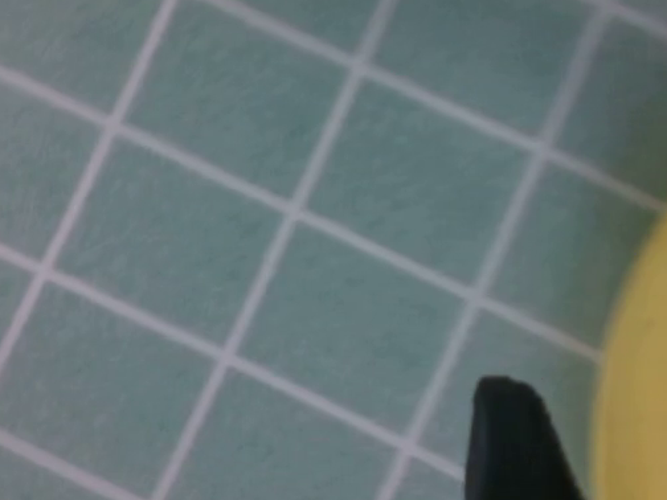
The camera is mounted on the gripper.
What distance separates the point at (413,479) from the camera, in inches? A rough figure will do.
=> 9in.
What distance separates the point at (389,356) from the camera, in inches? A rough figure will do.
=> 9in.
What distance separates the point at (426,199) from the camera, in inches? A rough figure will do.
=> 9in.
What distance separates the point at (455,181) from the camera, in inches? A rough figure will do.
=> 9in.
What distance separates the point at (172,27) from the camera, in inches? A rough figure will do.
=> 9in.
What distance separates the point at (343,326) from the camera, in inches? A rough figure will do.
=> 9in.
